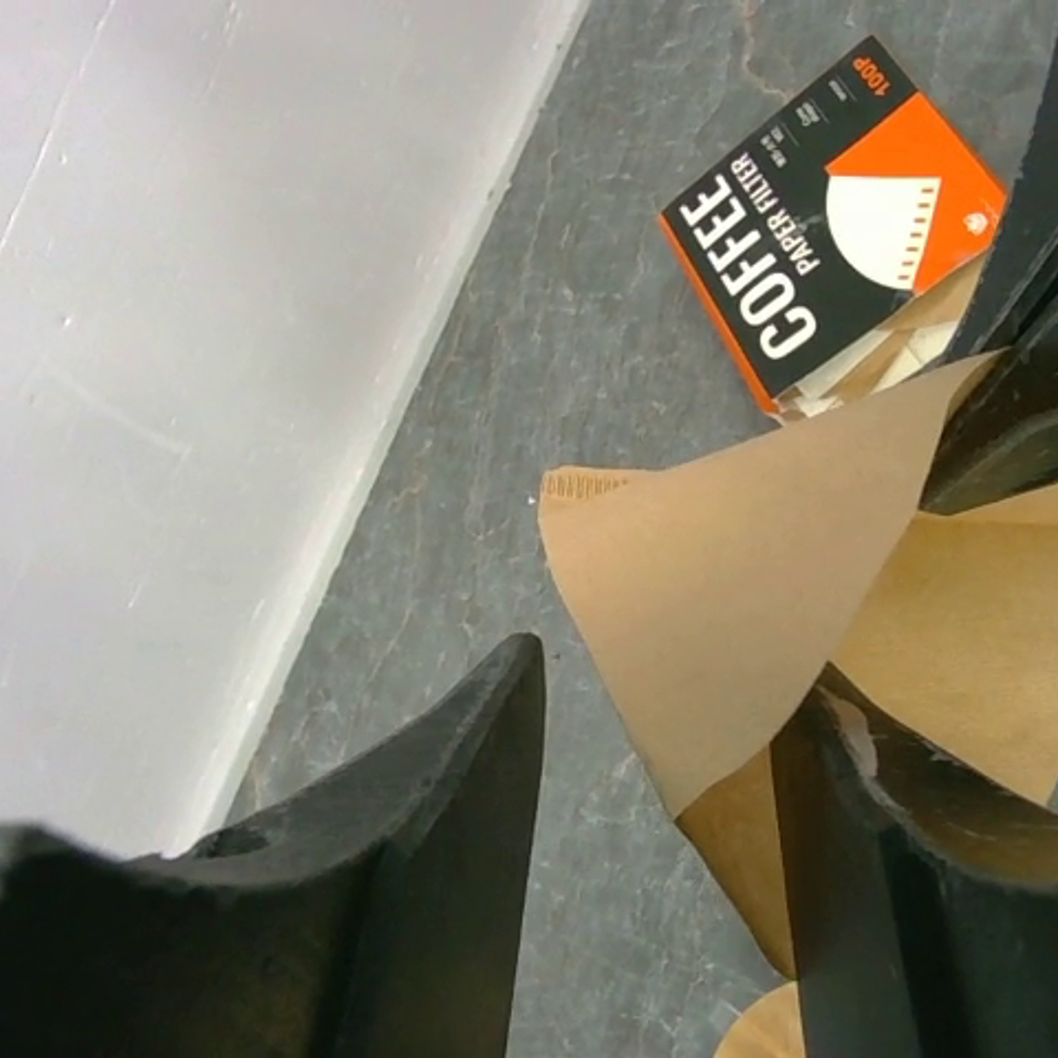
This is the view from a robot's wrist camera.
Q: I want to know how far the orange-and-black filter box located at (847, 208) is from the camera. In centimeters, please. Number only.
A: 43.4
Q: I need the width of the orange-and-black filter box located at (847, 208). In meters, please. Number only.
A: 0.133
